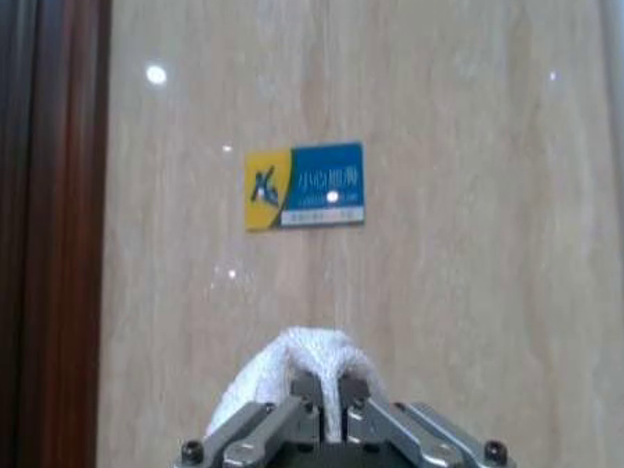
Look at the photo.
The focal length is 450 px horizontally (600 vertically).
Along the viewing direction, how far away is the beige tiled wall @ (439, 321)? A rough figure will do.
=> 43 cm
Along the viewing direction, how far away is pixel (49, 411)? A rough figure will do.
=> 46 cm
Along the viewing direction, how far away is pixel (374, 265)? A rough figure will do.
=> 44 cm
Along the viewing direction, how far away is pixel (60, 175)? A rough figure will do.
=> 49 cm
